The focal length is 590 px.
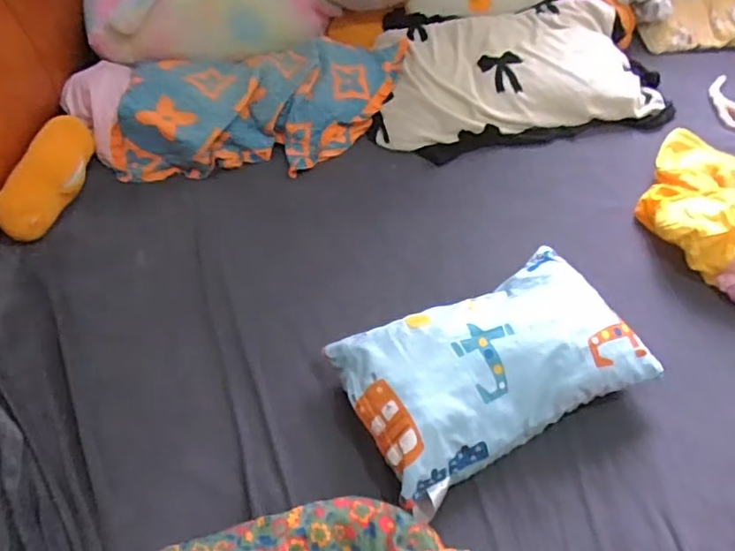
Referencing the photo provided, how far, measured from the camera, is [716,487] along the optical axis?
80.5 cm

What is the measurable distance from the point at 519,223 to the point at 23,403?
2.916ft

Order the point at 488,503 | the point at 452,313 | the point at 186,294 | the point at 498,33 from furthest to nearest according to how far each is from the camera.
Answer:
the point at 498,33 → the point at 186,294 → the point at 452,313 → the point at 488,503

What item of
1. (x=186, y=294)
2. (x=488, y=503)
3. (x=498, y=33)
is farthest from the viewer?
(x=498, y=33)

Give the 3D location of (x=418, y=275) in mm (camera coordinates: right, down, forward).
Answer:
(91, -1, 1054)

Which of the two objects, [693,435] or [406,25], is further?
[406,25]

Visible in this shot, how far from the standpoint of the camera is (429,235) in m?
1.108

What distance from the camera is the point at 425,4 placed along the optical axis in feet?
4.783

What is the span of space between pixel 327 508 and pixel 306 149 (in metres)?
0.787

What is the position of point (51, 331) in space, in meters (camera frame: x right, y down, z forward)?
(-0.535, 0.095, 0.999)

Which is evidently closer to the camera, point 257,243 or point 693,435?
point 693,435

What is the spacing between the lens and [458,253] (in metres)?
1.075

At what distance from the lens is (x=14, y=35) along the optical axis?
1.243 metres

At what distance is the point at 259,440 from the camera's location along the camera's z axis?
2.804 ft

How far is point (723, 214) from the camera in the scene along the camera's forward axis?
0.977m

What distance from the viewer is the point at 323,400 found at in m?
0.898

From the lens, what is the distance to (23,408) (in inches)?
35.52

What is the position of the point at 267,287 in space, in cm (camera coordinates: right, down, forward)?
(-17.6, 2.1, 103.4)

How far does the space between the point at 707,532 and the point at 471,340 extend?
15.15 inches

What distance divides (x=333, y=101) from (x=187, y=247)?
1.496ft

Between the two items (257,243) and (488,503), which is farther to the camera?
(257,243)

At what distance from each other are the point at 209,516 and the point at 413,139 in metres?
0.852

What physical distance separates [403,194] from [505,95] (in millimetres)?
340
